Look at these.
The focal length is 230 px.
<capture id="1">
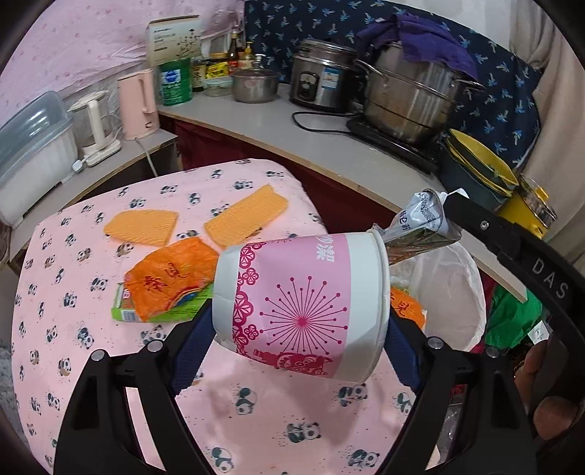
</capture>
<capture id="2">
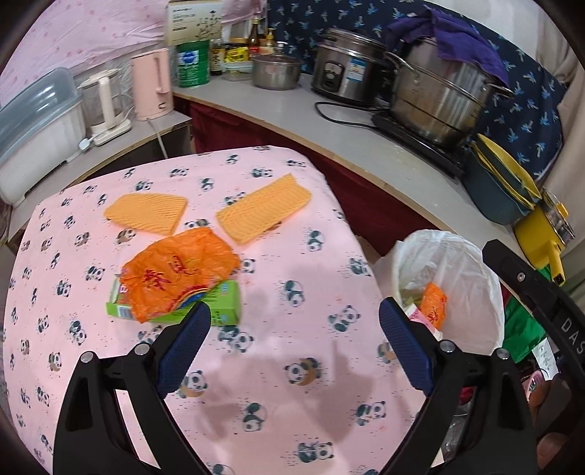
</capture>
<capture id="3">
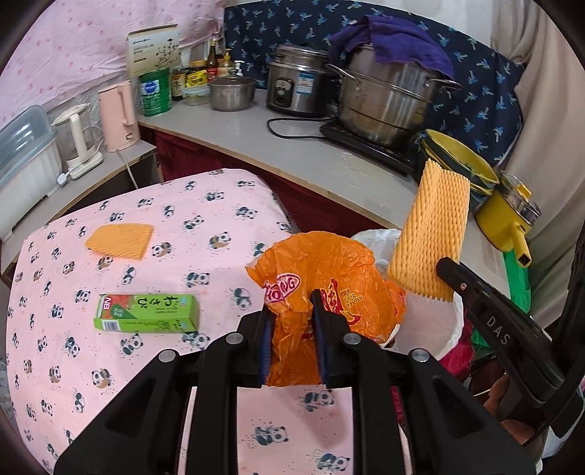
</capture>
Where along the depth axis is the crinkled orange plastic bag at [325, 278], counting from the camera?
136 millimeters

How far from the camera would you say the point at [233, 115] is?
672 millimeters

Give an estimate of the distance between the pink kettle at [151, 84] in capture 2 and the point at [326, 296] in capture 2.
768 millimeters

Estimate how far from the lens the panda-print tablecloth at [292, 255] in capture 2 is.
289 millimeters

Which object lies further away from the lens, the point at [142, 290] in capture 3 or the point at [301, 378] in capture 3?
the point at [142, 290] in capture 3

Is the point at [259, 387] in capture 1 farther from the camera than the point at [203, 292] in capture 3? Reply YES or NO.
NO

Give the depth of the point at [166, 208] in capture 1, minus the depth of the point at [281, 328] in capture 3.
263 millimeters

